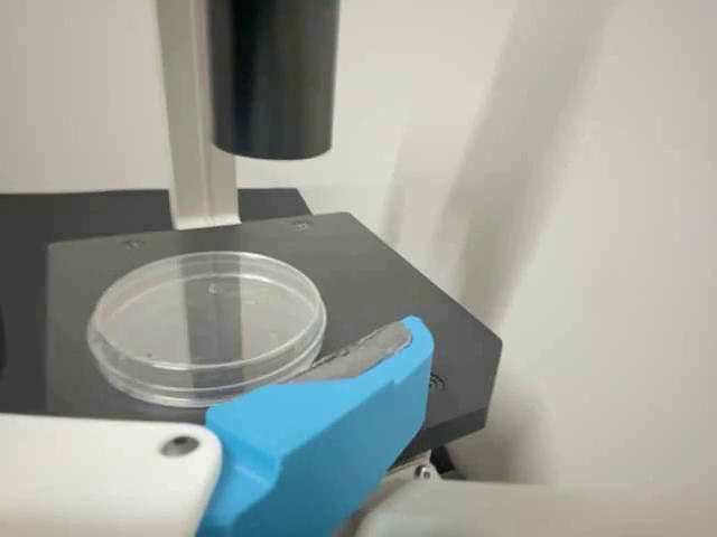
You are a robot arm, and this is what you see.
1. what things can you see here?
clear dish, dark platform, black cylinder, pale post, blue and white gripper
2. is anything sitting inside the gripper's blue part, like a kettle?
no, there's no kettle in the gripper.
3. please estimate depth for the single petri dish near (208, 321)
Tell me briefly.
Approximately 19.8 cm.
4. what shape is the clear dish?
round and shallow
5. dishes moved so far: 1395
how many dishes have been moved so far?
1395 dishes
